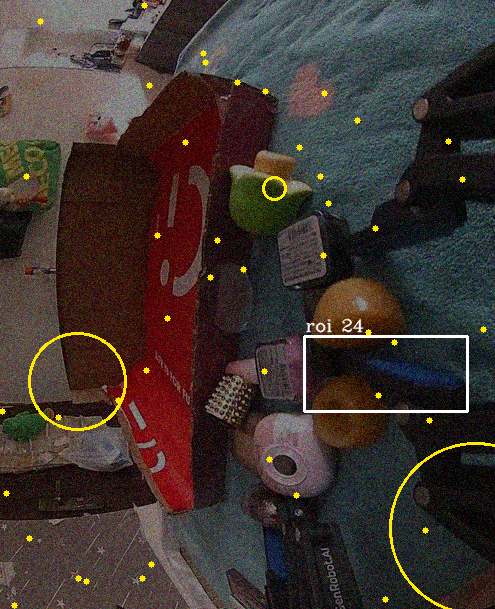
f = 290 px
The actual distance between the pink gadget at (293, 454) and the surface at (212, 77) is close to 21 centimeters.
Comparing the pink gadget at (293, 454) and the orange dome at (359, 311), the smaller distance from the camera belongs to the orange dome.
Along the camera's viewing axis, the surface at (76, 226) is 33 centimeters out.
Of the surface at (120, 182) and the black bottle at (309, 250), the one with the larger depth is the surface at (120, 182).
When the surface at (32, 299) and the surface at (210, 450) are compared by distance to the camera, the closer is the surface at (210, 450).
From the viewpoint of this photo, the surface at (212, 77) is 13 centimeters away.
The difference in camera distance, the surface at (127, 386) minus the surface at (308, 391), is 27 centimeters.
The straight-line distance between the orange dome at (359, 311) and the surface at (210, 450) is 18 centimeters.
